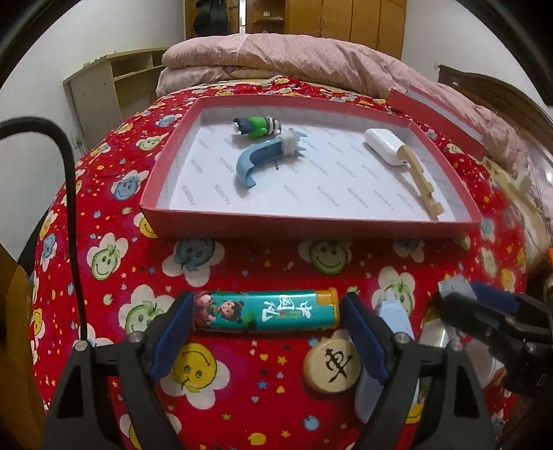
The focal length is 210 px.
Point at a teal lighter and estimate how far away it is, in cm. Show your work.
Position in the image: (262, 311)
Endpoints: (267, 291), (268, 332)
Apparent size = √((268 − 267)² + (332 − 291)²) = 41 px
Actual size ≈ 2.2 cm
Depth = focal length × actual size ÷ apparent size = 210 × 2.2 ÷ 41 = 11.3 cm
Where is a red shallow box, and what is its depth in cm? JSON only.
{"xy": [311, 227], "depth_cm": 11.7}
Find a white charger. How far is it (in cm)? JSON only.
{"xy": [384, 145], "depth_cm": 18.2}
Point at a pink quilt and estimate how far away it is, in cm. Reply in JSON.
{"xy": [294, 55], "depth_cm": 53.7}
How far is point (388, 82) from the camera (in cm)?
51.7
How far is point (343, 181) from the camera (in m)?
0.169
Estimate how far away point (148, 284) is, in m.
0.117
